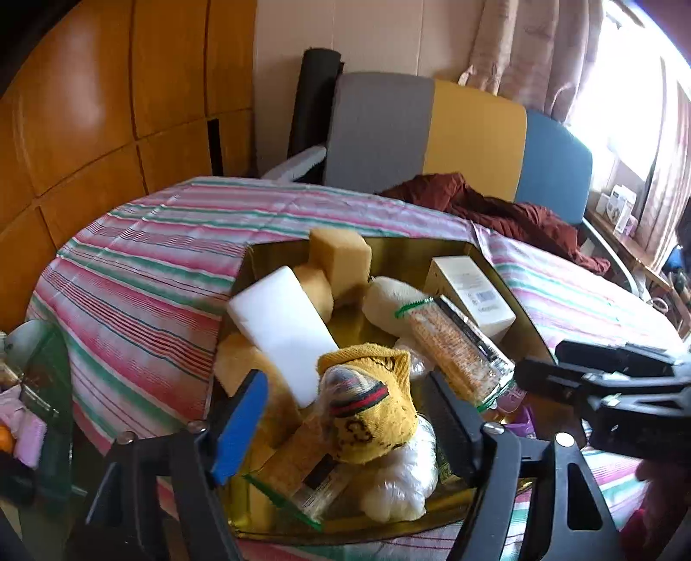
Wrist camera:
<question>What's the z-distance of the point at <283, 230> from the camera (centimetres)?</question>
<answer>40.2 cm</answer>
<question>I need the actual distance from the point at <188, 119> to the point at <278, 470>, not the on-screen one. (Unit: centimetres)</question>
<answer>111.9 cm</answer>
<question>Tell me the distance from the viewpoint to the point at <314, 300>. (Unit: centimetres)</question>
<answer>22.6 cm</answer>
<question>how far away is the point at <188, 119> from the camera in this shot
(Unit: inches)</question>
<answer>27.5 in</answer>
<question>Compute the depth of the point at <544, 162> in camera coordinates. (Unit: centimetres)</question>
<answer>69.8 cm</answer>
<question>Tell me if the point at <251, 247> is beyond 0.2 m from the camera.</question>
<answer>yes</answer>
